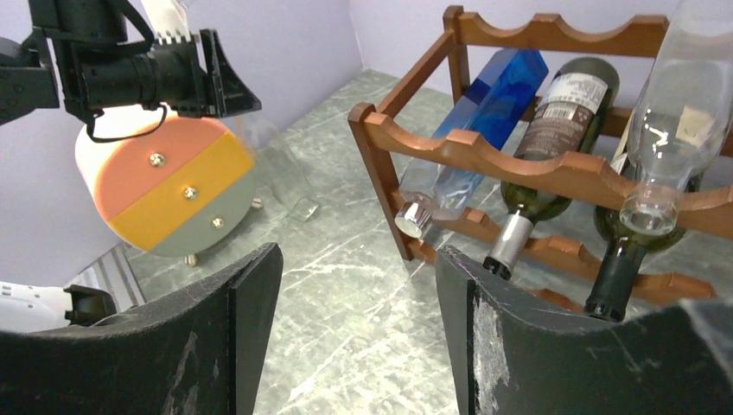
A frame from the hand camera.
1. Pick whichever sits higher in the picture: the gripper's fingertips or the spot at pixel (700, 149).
The spot at pixel (700, 149) is higher in the picture.
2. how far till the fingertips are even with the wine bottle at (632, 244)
Approximately 10.5 cm.
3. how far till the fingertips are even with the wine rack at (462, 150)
Approximately 16.5 cm.
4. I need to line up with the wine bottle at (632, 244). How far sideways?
About 23.4 cm right, I think.
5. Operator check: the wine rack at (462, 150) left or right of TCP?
Right for the wine rack at (462, 150).
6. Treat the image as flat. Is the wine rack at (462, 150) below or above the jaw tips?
In the image, the wine rack at (462, 150) is above the jaw tips.
